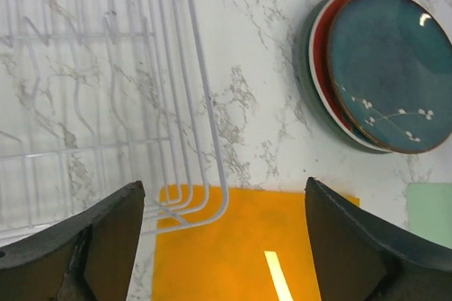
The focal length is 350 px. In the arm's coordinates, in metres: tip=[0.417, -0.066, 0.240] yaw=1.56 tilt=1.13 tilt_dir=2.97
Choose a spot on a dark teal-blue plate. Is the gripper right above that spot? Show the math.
Dark teal-blue plate: at (394, 72)
Where the gripper would land: (153, 211)
Gap right in the picture ≈ 0.310 m
Gap up in the picture ≈ 0.187 m
Picture right, in the arm's axes = (cos(yaw), sin(yaw)) = (cos(1.56), sin(1.56)) = (0.011, 1.000)
Picture up, in the arm's axes = (-sin(yaw), cos(yaw)) = (-1.000, 0.011)
Move = gap right × picture right + gap up × picture up = 0.310 × (0.011, 1.000) + 0.187 × (-1.000, 0.011) = (-0.184, 0.312) m
New position = tip + move = (0.417, -0.066) + (-0.184, 0.312) = (0.233, 0.246) m
Length of the move = √((-0.184)² + 0.312²) = 0.362 m
Lined up (within 0.02 m)? 0.362 ≥ 0.02, so no
